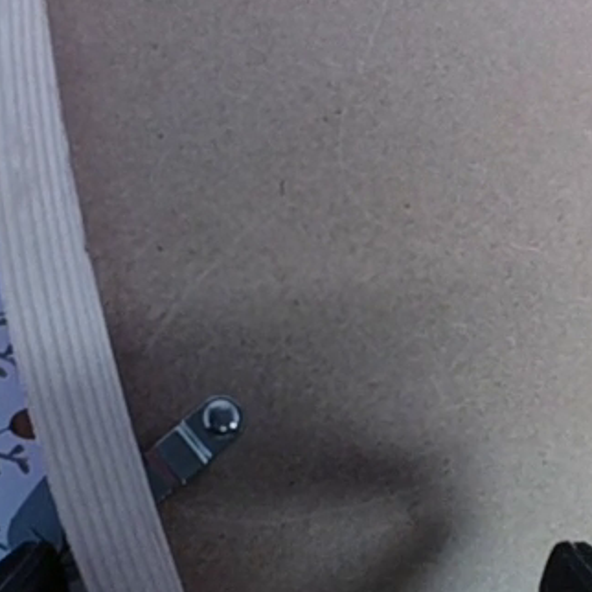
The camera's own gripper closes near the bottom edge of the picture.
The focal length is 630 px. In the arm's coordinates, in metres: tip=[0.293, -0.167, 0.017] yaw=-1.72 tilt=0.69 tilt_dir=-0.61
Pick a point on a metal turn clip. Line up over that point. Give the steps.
Metal turn clip: pixel (193, 442)
Where the gripper would land: (278, 561)
Error right in the image ≈ -0.016 m
Error up in the image ≈ 0.023 m
Image right, in the arm's axes = (cos(yaw), sin(yaw)) = (cos(-1.72), sin(-1.72)) = (-0.149, -0.989)
Image up, in the arm's axes = (-sin(yaw), cos(yaw)) = (0.989, -0.149)
Move = error right * image right + error up * image up = -0.016 * (-0.149, -0.989) + 0.023 * (0.989, -0.149) = (0.025, 0.012) m
New position = tip + move = (0.293, -0.167) + (0.025, 0.012) = (0.318, -0.155) m
Distance to move = sqrt(0.025^2 + 0.012^2) = 0.028 m
Lined up before moving (within 0.02 m)? 0.028 >= 0.02, so no
